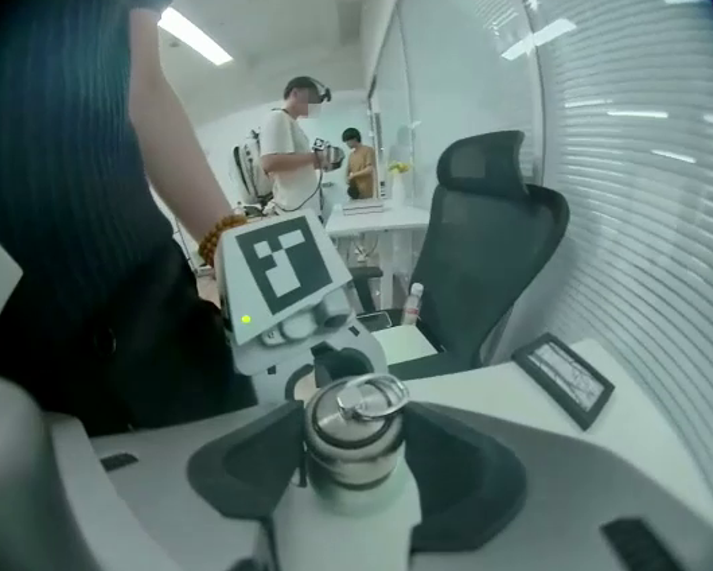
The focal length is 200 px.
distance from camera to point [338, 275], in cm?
About 14.7 cm
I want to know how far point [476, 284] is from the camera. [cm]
About 50.4 cm
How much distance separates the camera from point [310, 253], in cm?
About 13.3 cm
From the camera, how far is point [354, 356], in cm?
About 17.1 cm
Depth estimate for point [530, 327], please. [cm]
About 50.1 cm
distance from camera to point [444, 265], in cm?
About 64.5 cm
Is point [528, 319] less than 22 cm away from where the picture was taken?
No
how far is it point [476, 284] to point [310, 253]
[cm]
About 51.5 cm
